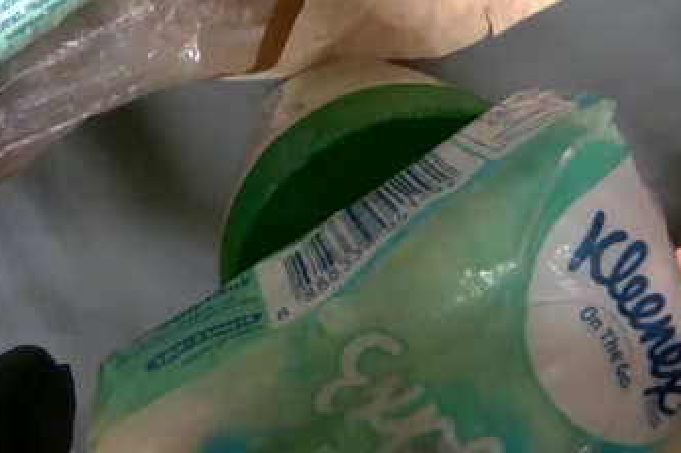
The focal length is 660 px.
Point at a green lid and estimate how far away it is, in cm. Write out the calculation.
Position in the image: (368, 133)
Opposite edges: (223, 230), (440, 85)
Size in the image = √((440 - 223)² + (230 - 85)²) = 261 px
Physical size ≈ 4.2 cm
Distance = focal length × physical size / size in the image = 660 × 4.2 / 261 = 10.6 cm
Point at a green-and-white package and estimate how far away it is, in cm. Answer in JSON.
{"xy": [450, 364], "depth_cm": 7.5}
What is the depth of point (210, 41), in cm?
14.2
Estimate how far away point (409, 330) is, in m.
0.074
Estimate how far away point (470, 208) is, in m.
0.078
